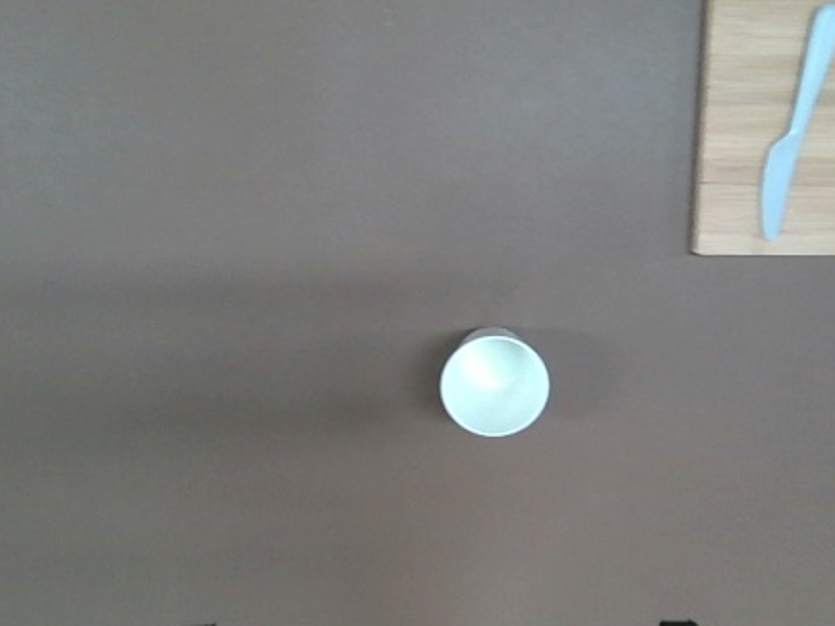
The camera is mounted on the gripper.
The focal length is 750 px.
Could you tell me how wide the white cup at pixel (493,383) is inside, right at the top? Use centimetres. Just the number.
6.8
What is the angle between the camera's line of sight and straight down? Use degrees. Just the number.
11
